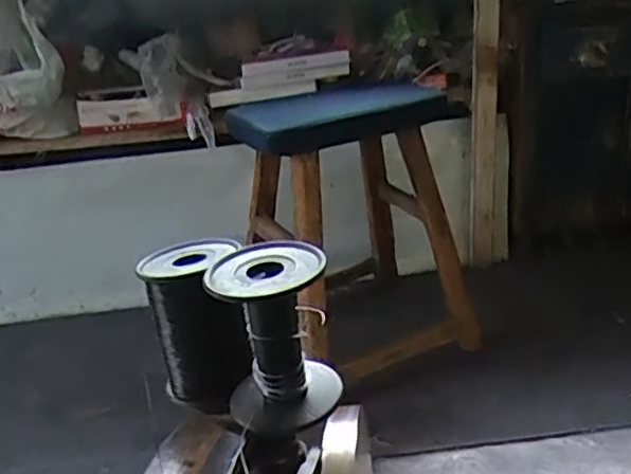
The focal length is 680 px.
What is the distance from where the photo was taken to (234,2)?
1.28 m

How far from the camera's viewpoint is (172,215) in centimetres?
136.3

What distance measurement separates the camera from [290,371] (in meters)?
0.23

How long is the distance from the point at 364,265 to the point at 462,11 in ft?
1.78

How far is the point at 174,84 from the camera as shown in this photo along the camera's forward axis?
125.5cm

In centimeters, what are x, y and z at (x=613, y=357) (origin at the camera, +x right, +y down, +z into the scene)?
(62.8, 25.3, 142.5)

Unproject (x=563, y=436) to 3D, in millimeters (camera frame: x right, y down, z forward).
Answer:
(375, 301, 1021)

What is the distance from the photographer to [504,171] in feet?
4.33

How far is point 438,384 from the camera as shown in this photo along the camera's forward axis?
1113 mm

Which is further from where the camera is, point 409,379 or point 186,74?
point 186,74

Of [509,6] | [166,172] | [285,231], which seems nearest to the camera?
[509,6]

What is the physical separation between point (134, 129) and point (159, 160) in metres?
0.07

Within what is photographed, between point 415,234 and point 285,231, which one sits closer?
point 285,231

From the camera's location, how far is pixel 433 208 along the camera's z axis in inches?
43.60

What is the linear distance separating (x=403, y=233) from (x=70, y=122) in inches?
26.60

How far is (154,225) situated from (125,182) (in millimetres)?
106

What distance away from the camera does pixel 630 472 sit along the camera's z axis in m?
0.94

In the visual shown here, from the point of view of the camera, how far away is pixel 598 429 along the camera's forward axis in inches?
40.33

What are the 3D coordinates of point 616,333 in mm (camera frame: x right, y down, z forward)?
(622, 200, 1398)

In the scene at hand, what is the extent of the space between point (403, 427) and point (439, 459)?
126 millimetres

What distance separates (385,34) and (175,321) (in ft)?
3.68

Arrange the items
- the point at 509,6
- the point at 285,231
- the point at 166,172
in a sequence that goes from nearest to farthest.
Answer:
the point at 509,6
the point at 285,231
the point at 166,172

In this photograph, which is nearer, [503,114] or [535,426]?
[535,426]
